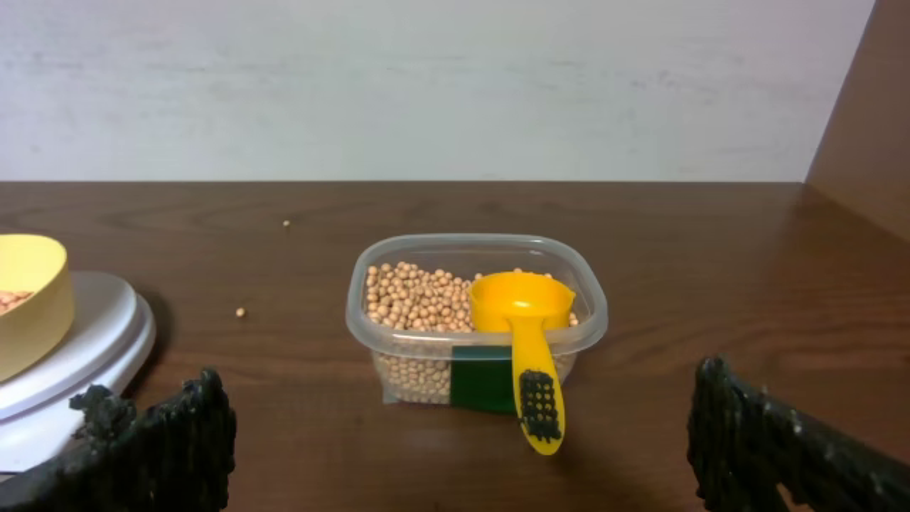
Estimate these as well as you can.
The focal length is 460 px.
The hand is nearer to either the bowl @ (36, 322) or the yellow scoop, and that one is the yellow scoop.
To bring the tool in line with the white scale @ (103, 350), nudge it left.
